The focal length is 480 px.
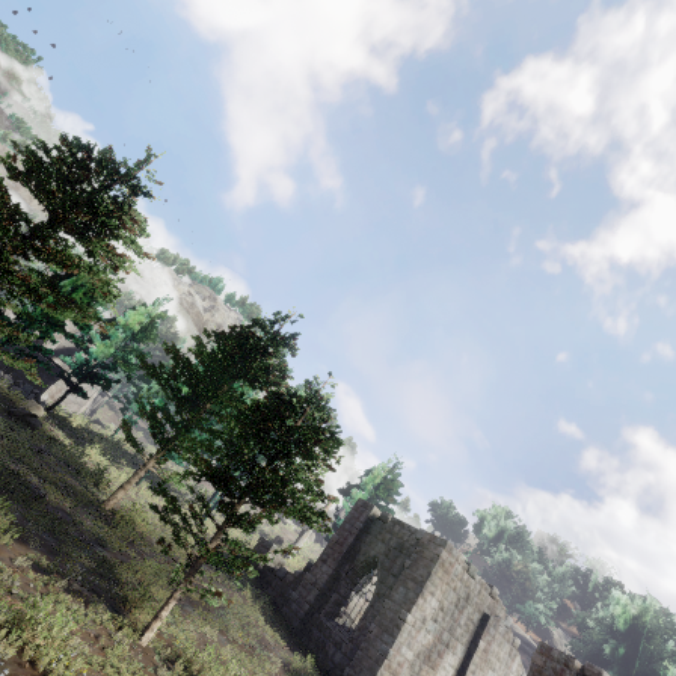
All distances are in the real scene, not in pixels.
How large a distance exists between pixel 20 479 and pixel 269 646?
10.4m

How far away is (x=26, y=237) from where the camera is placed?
16.5m

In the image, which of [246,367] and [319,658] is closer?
[319,658]

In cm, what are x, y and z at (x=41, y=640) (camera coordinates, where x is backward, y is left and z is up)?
(-950, 523, -544)

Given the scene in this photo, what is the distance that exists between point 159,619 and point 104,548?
519 cm

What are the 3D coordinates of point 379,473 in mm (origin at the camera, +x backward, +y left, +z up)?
(-38904, -3656, -10835)

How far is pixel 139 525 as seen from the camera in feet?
69.1

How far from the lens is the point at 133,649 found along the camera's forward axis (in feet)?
39.3

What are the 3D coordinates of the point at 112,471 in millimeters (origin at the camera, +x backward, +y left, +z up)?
(-28995, 12395, -7502)

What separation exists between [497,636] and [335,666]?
25.5 feet

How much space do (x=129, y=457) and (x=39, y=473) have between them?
18087 millimetres

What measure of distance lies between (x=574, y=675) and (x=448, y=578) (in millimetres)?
6087

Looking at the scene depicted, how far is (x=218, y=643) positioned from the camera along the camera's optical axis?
596 inches

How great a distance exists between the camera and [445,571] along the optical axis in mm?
19500

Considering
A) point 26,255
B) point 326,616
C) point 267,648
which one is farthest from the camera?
point 326,616

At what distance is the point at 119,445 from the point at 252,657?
1078 inches

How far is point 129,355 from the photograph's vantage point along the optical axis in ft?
125

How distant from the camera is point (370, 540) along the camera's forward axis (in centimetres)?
2243

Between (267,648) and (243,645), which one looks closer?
(243,645)

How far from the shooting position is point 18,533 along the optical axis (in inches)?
546

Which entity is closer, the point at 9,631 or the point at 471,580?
the point at 9,631

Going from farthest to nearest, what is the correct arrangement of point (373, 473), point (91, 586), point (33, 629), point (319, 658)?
point (373, 473) → point (319, 658) → point (91, 586) → point (33, 629)

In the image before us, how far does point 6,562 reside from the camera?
12.3 metres
